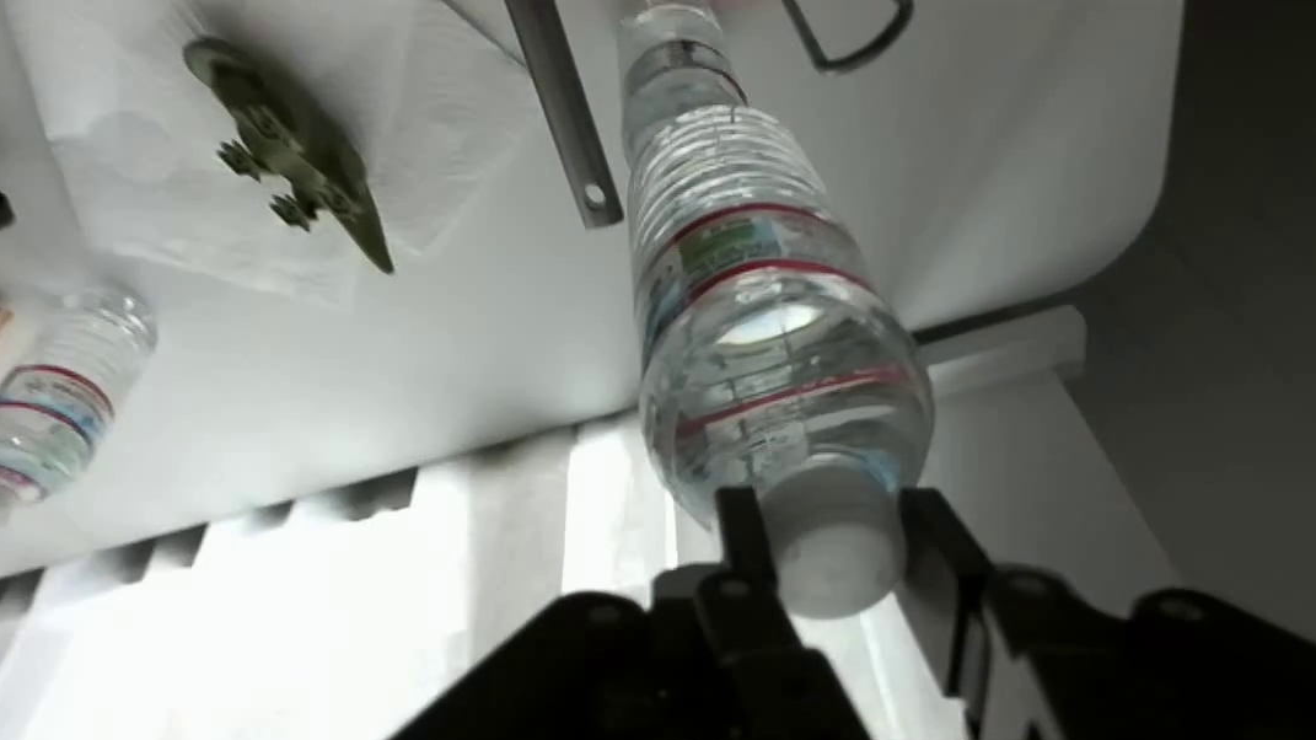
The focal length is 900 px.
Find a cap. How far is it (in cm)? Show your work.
Pixel: (830, 511)
Endpoints: (820, 464), (852, 613)
Size in the image = sqrt((852 - 820)**2 + (613 - 464)**2) = 152 px
True size ~ 2.7 cm
Depth = focal length * true size / size in the image = 900 * 2.7 / 152 = 16.0 cm
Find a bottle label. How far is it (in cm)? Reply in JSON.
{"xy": [54, 391], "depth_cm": 56.4}
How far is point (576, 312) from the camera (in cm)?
70.1
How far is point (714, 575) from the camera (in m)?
0.13
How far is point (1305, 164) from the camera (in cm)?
92.3
